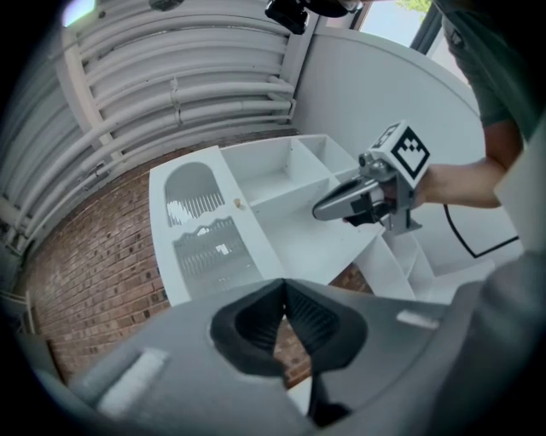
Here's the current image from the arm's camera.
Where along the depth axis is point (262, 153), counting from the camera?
67.1 centimetres
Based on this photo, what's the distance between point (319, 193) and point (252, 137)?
93.9 centimetres
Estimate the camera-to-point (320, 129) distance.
113.9 centimetres
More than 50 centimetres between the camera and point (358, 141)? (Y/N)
Y
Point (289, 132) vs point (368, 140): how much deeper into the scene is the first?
52.6 centimetres
